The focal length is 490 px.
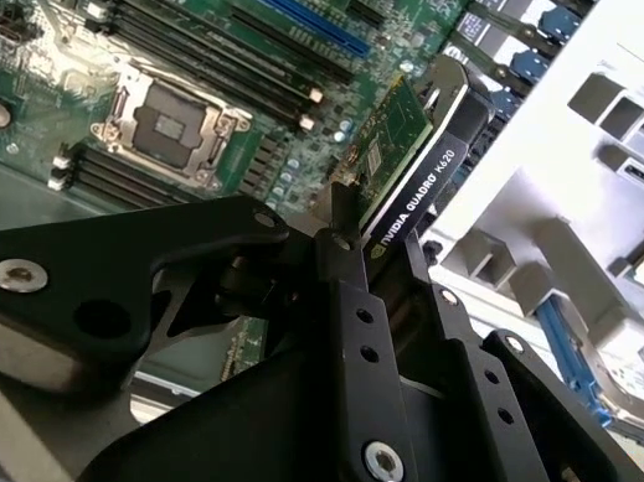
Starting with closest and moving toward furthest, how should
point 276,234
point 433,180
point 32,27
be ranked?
point 276,234 → point 433,180 → point 32,27

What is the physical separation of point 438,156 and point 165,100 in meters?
0.281

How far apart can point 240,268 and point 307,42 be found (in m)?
0.265

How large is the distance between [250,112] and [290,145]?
1.49 inches

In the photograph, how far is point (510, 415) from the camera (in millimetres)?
81

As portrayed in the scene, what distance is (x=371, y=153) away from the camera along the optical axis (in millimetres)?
148

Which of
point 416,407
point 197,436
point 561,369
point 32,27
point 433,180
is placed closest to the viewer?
point 197,436

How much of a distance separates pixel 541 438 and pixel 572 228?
0.366 metres

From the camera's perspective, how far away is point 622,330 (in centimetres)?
29.4

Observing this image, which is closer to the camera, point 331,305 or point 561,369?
point 331,305

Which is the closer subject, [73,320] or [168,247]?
[73,320]

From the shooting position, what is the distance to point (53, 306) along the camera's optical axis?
0.215 ft

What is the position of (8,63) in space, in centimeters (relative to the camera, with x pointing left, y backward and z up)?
(21.6, -34.7, 12.2)

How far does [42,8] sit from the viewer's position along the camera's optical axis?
32.7cm

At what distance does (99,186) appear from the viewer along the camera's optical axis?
1.283ft

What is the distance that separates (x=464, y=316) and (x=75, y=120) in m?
0.346

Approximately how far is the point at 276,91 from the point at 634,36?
25.9 centimetres

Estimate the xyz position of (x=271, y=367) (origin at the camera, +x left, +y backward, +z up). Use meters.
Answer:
(0.008, -0.081, -0.021)

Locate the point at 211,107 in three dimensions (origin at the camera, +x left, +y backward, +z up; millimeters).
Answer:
(78, -351, 95)

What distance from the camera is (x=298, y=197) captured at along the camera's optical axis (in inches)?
15.41

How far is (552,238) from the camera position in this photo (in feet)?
1.323

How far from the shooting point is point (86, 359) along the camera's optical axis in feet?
0.206

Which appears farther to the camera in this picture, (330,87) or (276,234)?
(330,87)
